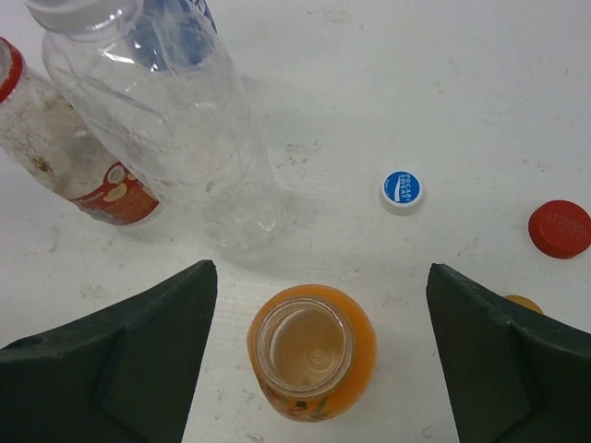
If a cloth were dragged sideways across the view toward the right, which would be the final one it met, the white cap seen at (80,17) or the squat orange bottle seen at (311,336)?
A) the squat orange bottle B) the white cap
A)
With image rows numbered from the top starting at zero, is the row number of the white cap seen at (80,17) larger than that of the squat orange bottle seen at (311,336)?
A) no B) yes
A)
When handing tools across in bottom-to-top image order, which of the white cap seen at (80,17) or the squat orange bottle seen at (311,336) passes over first?
A) the squat orange bottle B) the white cap
A)
